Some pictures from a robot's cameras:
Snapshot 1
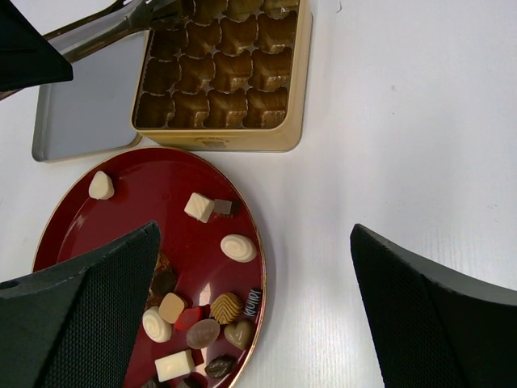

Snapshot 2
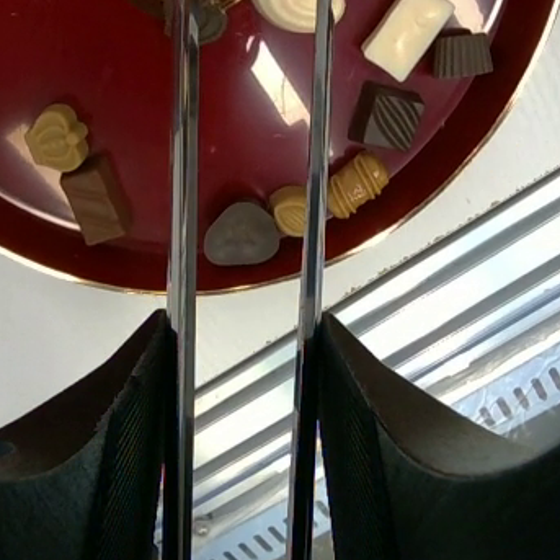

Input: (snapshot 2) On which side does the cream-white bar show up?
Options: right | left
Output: right
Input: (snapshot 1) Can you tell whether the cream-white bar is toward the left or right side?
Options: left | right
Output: left
